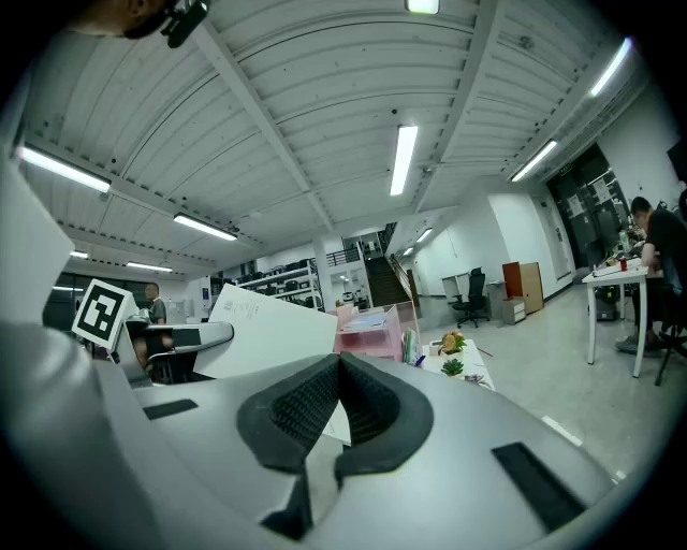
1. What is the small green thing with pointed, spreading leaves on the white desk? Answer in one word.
Plant
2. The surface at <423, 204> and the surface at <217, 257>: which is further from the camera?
Comparing the surface at <217, 257> and the surface at <423, 204>, the more distant object is the surface at <217, 257>.
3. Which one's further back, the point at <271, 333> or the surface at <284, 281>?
Of the point at <271, 333> and the surface at <284, 281>, the one farther from the camera is the surface at <284, 281>.
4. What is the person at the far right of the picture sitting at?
The person is sitting at a white table.
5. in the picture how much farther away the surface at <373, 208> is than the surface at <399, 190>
Taking the surface at <399, 190> as the reference, the surface at <373, 208> is farther away by 125 centimetres.
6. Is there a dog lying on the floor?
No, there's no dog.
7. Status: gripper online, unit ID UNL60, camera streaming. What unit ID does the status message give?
The unit ID is UNL60.
